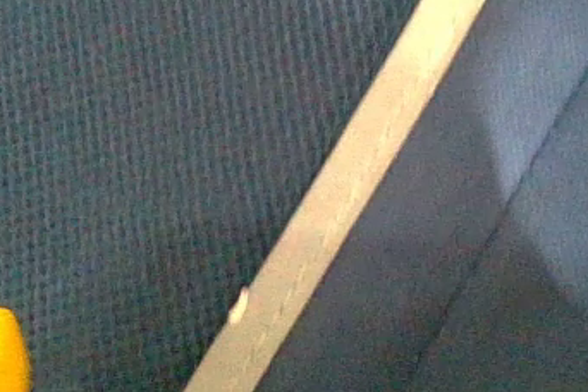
Which way should the end effector shift to line up with the backpack located at [121, 76], left or right? Answer in a sentence.
The lateral correction needed for the backpack located at [121, 76] is to the left.

distance from camera to the backpack located at [121, 76]? Answer in a sentence.
Seen from the camera, the backpack located at [121, 76] lies at a depth of 5.0 in.

Using the camera on the wrist, should the hand be nudged up or down to point right at the backpack located at [121, 76]? Answer in a sentence.
The gripper, to aim squarely at the backpack located at [121, 76], must move in the image up.

